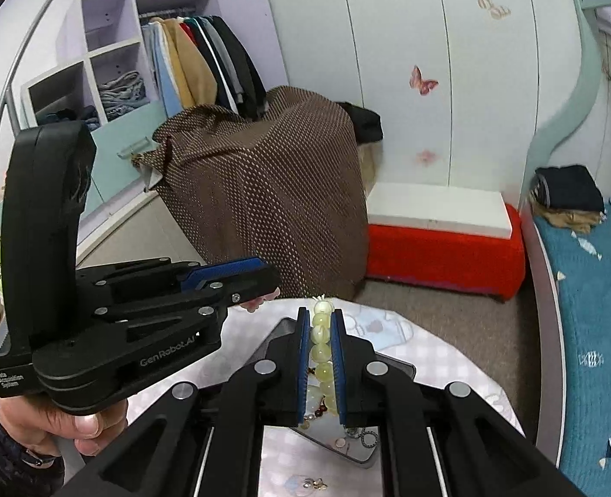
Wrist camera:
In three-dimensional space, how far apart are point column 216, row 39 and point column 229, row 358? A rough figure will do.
120 centimeters
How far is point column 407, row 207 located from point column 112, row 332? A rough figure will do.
110 centimeters
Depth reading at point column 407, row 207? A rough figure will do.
104 centimeters
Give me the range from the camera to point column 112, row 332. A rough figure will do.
8 centimeters
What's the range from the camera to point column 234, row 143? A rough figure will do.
60 centimeters
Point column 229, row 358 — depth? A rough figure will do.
32 centimeters
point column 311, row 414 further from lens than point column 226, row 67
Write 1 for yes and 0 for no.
0
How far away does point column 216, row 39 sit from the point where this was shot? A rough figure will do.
85 centimeters
